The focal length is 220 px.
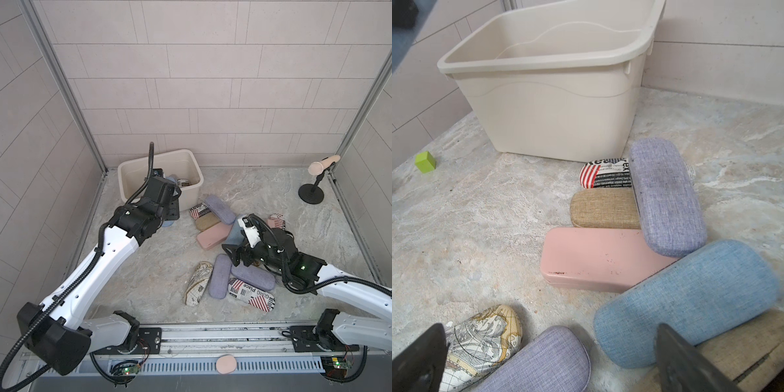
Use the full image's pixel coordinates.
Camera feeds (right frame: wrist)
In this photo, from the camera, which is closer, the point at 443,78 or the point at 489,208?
the point at 489,208

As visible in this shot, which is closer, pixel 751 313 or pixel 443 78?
pixel 751 313

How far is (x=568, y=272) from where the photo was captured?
261 millimetres

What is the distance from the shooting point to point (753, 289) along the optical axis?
205mm

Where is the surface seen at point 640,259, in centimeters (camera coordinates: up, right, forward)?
(-6.9, 5.7, 26.5)

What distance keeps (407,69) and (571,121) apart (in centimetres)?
50.8

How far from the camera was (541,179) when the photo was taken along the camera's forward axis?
402 mm

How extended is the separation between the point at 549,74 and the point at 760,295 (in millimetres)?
301

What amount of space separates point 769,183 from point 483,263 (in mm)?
419

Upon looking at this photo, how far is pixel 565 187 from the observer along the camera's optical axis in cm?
38.4

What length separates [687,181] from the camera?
279mm

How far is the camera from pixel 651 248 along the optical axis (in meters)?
0.249

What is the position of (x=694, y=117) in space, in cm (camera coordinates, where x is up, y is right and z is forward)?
(13.3, 18.9, 46.0)

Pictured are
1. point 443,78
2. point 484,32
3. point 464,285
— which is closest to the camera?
point 464,285

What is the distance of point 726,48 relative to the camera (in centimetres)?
46.0

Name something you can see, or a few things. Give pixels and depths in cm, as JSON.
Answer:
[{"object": "map-print case", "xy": [481, 342], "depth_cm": 21.4}, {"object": "lilac case", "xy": [541, 359], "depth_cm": 20.6}, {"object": "light blue case", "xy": [684, 302], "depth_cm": 20.9}, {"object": "green cube", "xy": [425, 162], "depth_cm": 44.1}, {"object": "pink case", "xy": [596, 258], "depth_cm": 26.9}, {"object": "tan case", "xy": [602, 207], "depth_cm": 30.6}]

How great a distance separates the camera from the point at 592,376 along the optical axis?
0.739ft

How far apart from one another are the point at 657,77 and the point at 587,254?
43.9 centimetres
